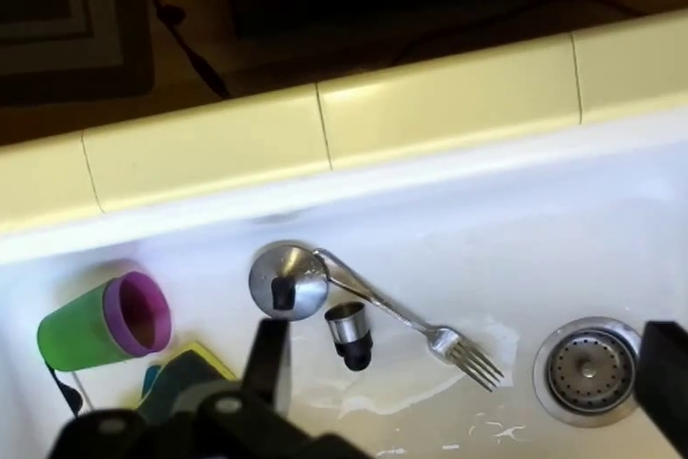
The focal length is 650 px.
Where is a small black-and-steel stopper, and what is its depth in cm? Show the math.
Pixel: (348, 336)
Edges: (343, 304), (358, 371)
Apparent size = √((358 − 343)² + (371 − 304)²) = 69 px
Actual size ≈ 6.7 cm
Depth = focal length × actual size ÷ apparent size = 650 × 6.7 ÷ 69 = 63.1 cm
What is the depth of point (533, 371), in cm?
62.5
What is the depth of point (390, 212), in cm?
58.4
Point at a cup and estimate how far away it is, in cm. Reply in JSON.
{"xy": [79, 334], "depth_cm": 56.5}
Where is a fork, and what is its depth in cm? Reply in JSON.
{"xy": [462, 358], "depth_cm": 61.4}
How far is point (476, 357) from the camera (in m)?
0.612
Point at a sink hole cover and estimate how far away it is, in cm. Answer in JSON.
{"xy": [590, 370], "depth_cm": 62.6}
